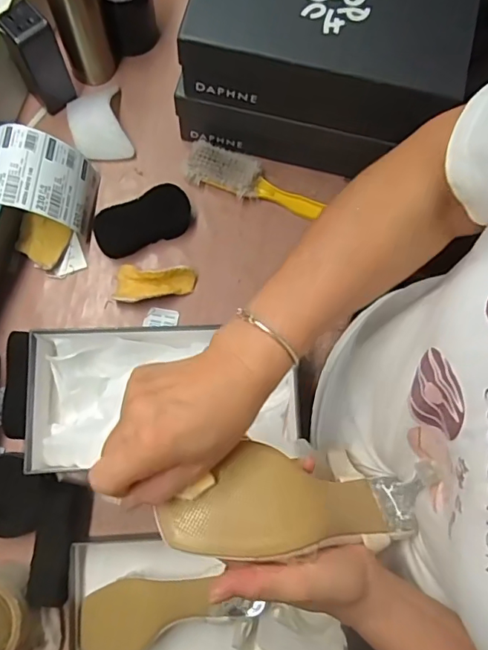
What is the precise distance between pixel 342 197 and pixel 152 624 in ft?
1.567

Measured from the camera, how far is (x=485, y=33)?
0.812m

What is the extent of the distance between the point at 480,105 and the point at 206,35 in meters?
0.318

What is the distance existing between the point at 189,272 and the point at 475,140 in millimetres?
406

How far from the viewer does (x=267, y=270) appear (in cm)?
67.0

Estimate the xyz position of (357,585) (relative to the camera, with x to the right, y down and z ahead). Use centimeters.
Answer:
(7.0, 16.5, 31.6)

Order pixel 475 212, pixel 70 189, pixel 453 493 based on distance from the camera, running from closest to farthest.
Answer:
pixel 453 493
pixel 475 212
pixel 70 189

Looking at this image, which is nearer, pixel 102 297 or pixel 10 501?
pixel 10 501

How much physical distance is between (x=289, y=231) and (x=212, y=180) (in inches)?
4.86

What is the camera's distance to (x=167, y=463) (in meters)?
0.291

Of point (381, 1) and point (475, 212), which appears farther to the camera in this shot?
point (381, 1)

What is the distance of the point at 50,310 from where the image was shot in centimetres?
63.1

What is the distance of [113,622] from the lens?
1.727 feet

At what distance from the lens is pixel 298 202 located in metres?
0.681

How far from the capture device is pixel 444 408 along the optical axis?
287 millimetres

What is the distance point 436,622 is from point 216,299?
1.392 ft

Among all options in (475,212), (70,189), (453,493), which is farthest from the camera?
(70,189)

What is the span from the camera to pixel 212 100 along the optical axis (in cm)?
59.7

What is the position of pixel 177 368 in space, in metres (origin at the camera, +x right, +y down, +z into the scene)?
(-0.047, 0.029, 0.327)

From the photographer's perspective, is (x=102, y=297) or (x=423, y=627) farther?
(x=102, y=297)

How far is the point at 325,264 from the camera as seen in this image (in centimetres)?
33.5

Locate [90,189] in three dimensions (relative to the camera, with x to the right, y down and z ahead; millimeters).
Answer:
(-207, -179, 649)

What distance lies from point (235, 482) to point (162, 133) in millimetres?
537
